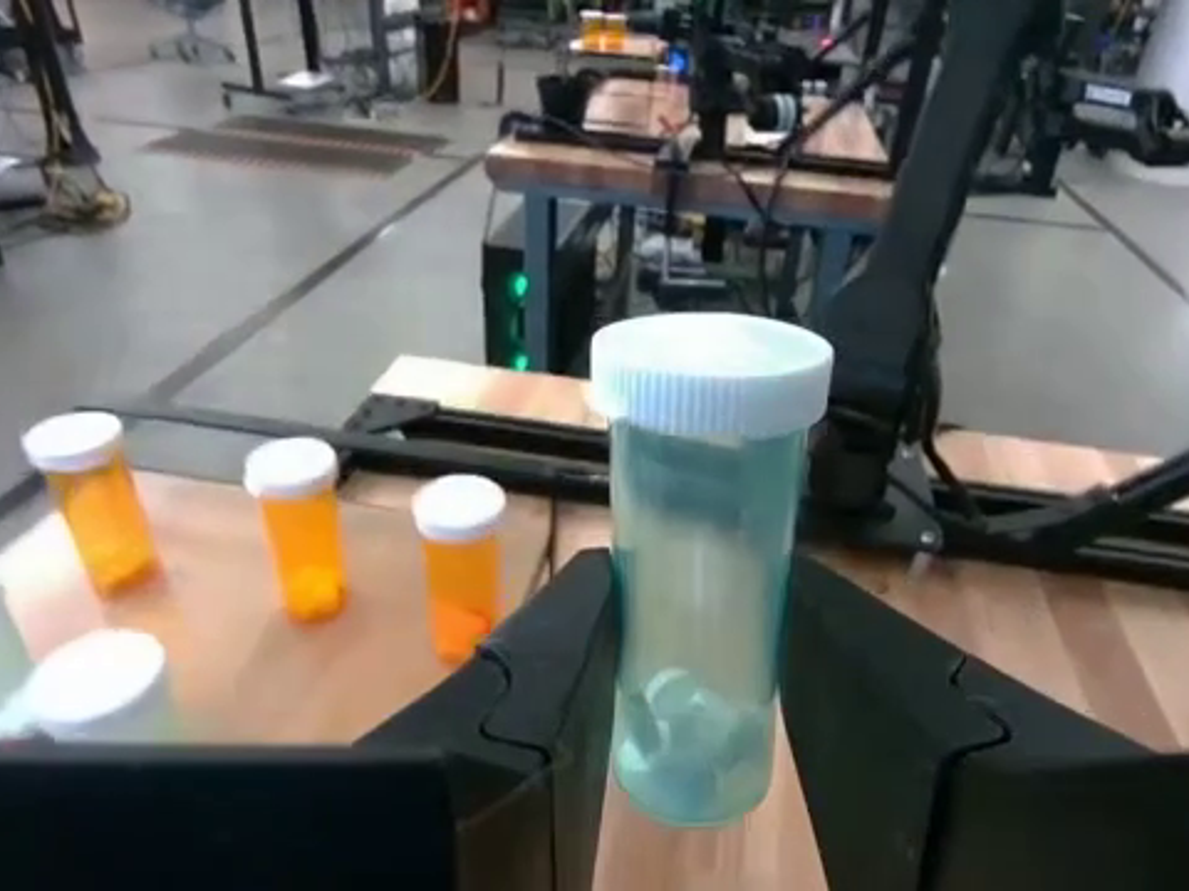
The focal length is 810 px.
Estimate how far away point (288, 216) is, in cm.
359.3
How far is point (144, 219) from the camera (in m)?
3.44
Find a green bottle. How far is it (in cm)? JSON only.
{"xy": [692, 595], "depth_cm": 9.4}
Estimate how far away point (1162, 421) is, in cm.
254.1
